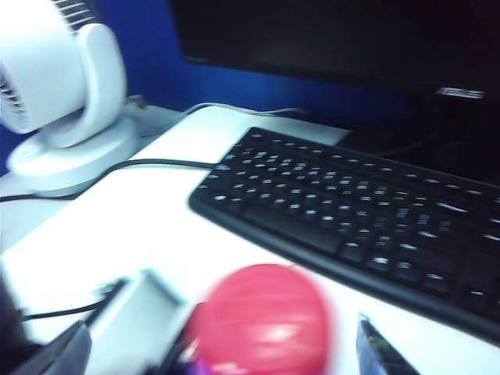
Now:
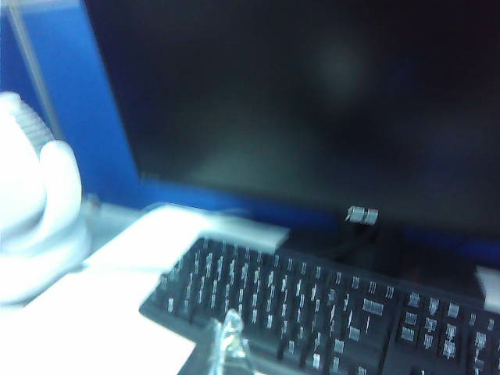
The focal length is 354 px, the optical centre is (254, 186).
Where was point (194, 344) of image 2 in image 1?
[244, 241]
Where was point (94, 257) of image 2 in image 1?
[141, 153]
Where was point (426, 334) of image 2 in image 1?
out of view
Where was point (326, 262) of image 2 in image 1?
[394, 164]
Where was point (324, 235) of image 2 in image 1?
[391, 137]
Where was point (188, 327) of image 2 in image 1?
[238, 224]
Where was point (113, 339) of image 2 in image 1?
[162, 231]
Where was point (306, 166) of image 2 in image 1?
[390, 33]
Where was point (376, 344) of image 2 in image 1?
[453, 252]
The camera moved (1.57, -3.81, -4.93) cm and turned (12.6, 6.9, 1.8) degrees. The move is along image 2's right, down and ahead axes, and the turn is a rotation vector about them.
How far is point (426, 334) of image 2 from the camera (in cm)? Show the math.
Match in image 1: out of view, so can't triangulate
Estimated depth ~ 35.5 cm
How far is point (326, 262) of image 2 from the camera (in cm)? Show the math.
Match in image 1: (394, 164)
Lens distortion: small
Without the rotation = (394, 164) rotated by (-12.6, -6.9, -1.8) degrees = (348, 238)
Shift in y = 238 - 262 = -24 px
Pixels from centre = 238 - 186 = 52 px
Depth = (focal length * move down - pixels from centre * move ahead) / shift = (354 * (-3.81) - 52 * (-4.93)) / (-24) = (-1348.74 - (-256.36)) / (-24) = -1092.38 / (-24) = 45.5 cm
